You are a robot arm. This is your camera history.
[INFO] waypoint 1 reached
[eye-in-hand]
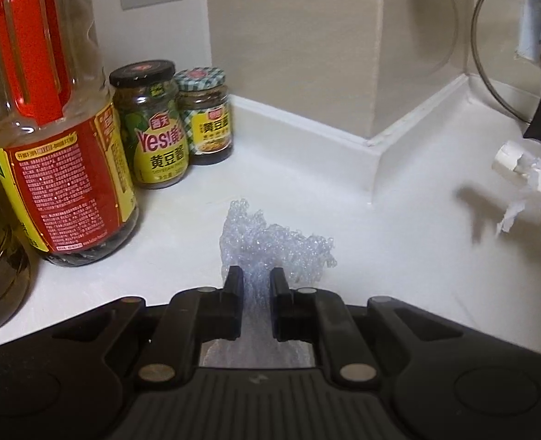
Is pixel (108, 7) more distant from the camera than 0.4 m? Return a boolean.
False
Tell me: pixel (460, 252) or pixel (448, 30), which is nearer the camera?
Pixel (460, 252) is nearer the lens.
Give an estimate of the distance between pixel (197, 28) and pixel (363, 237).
Estimated: 0.309 m.
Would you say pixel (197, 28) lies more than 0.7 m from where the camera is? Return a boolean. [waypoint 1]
False
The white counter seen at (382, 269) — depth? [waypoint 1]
It's roughly 0.265 m from the lens.
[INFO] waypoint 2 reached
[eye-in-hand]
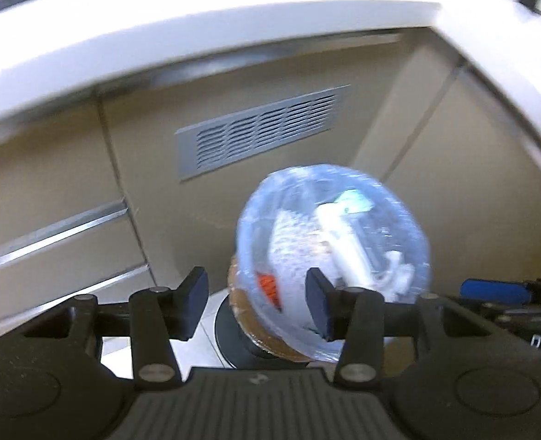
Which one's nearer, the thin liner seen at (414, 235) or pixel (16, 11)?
I'd say pixel (16, 11).
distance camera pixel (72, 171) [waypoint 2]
It's roughly 0.273 m from the lens.
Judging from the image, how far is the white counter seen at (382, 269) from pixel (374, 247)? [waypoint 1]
0.025 m
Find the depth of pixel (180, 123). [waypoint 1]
Around 0.335 m.
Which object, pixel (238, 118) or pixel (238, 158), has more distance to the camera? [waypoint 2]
Pixel (238, 158) is deeper.
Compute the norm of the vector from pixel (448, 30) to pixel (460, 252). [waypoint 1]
Roughly 0.328 m in a straight line.
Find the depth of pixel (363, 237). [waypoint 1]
0.293 m from the camera.
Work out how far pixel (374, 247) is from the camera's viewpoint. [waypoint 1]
Close to 0.284 m.
